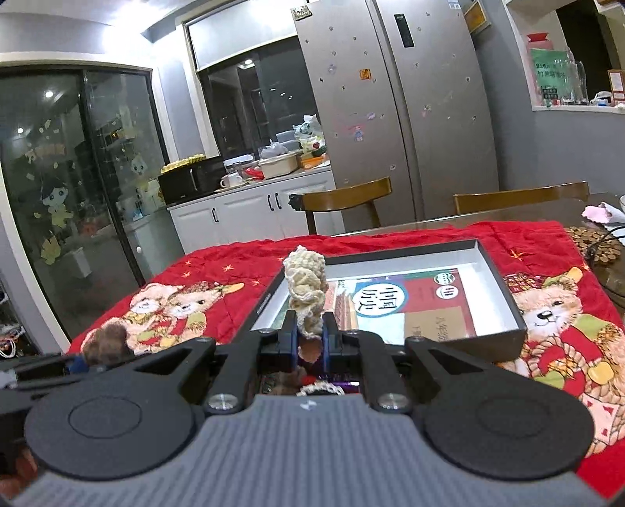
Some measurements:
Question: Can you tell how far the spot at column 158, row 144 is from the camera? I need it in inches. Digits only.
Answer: 88.4

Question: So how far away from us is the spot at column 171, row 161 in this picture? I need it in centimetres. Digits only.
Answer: 234.1

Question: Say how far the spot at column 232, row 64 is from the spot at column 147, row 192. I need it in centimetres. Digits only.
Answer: 130.6

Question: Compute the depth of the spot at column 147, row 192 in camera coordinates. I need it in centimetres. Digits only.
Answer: 210.6

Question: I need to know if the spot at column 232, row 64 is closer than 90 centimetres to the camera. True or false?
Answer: false

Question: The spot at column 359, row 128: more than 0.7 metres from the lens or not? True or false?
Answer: true

